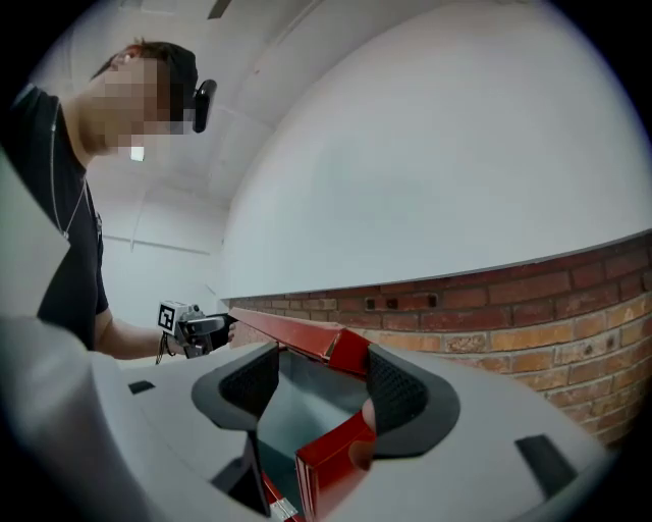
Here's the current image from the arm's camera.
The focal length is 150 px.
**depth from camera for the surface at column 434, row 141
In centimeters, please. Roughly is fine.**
approx. 28 cm

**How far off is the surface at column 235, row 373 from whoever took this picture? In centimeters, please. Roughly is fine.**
approx. 6 cm

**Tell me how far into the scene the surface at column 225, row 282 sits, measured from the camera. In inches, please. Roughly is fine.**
approx. 70 in

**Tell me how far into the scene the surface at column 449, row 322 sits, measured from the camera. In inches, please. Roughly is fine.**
approx. 13 in

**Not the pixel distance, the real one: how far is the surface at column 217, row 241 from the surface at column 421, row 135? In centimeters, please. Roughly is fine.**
approx. 281 cm

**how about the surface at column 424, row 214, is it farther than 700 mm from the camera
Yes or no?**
no

